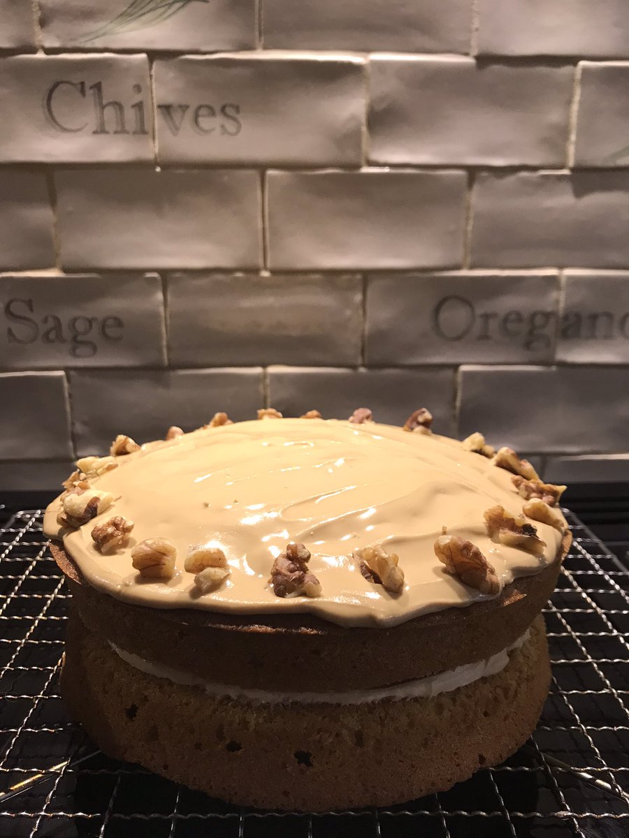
[request] Which object has the greater depth, the spot at pixel [8, 24] or the spot at pixel [272, 667]?
[reply] The spot at pixel [8, 24].
[request] Looking at this photo, what's the depth of the spot at pixel [244, 559]? No need to be exact.
[reply] 31 cm.
[request] What's the distance to the walnut garnish at [466, 563] from the camera position? No need to be exact.
[reply] 31 cm.
[request] Estimate the distance between the camera and the spot at pixel [232, 507]. No need to be exact.
[reply] 33 cm.
